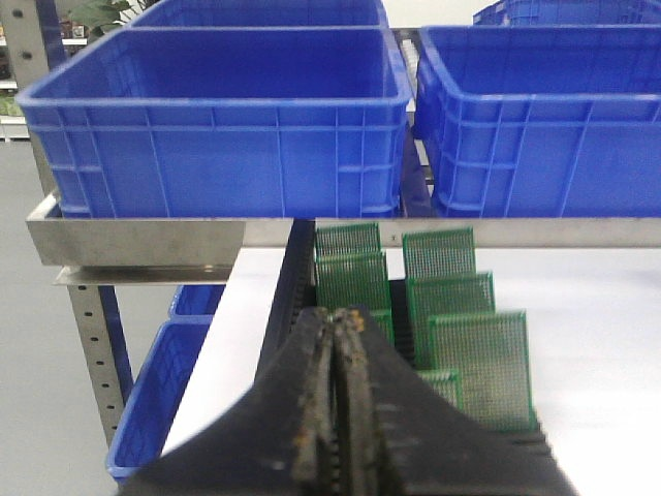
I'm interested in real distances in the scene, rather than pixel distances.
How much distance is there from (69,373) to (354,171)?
4.360 ft

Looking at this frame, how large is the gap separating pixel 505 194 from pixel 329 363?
0.53m

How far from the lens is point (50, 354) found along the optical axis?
5.216 feet

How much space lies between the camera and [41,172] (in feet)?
2.31

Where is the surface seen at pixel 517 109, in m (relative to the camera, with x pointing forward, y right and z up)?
(0.532, 0.195, 0.121)

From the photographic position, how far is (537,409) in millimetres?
380

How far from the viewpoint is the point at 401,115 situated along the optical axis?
54.1cm

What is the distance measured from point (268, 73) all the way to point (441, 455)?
808mm

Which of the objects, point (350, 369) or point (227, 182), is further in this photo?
point (227, 182)

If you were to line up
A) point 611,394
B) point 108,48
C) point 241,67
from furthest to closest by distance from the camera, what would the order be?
point 241,67 → point 108,48 → point 611,394

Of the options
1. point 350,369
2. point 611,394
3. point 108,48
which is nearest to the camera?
point 350,369

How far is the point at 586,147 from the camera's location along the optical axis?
1.831ft

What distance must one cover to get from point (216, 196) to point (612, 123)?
1.454 ft

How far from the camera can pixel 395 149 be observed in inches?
22.30

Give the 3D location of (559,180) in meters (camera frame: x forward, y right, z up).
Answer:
(0.582, 0.260, 0.051)

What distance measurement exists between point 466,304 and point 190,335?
2.491 ft

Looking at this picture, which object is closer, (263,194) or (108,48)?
(263,194)

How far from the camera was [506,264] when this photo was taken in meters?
0.57

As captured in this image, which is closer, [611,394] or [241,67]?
[611,394]

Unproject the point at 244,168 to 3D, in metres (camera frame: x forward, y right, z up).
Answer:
(0.576, -0.099, 0.064)

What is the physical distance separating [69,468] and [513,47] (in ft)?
4.32

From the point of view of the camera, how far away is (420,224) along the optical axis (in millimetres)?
607

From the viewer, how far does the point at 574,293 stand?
51.7 centimetres
